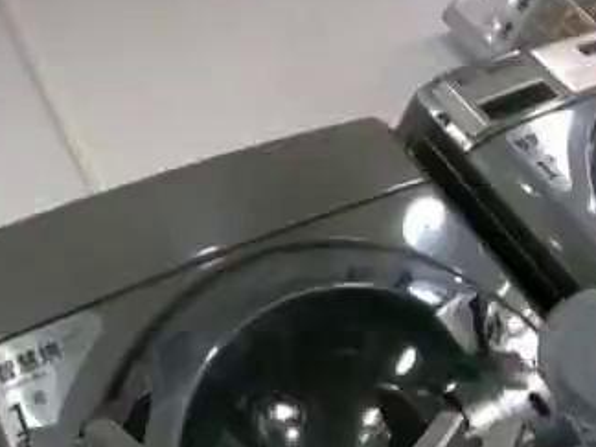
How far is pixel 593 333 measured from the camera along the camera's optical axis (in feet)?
1.317

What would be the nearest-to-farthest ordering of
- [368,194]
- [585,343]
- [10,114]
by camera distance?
[585,343], [368,194], [10,114]

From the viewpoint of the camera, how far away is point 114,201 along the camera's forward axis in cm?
70.7

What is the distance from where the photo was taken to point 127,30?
206.9cm

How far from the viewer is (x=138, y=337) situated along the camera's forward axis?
617mm

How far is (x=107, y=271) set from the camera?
0.652 metres

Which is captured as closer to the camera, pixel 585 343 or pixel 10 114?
pixel 585 343

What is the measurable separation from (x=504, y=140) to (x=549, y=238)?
0.164 meters

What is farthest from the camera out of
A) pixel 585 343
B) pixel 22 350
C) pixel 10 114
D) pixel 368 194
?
pixel 10 114

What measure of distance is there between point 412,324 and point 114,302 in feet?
1.090

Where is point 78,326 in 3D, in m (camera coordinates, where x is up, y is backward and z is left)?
(-0.107, -0.608, 0.230)

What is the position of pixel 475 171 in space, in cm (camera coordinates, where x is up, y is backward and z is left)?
(7.3, -91.1, -25.3)

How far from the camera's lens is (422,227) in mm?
816

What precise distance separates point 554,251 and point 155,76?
4.848ft

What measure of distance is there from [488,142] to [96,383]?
25.62 inches

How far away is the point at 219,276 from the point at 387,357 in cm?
21.2

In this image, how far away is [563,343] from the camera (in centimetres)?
41.3

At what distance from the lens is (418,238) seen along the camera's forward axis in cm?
80.1

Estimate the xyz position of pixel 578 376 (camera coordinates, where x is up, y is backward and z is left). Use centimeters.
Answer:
(-9.9, -40.5, -18.0)

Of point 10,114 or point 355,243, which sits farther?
point 10,114

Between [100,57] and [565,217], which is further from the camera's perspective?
[100,57]

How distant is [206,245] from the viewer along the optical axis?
705mm

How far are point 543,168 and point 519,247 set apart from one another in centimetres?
12.7
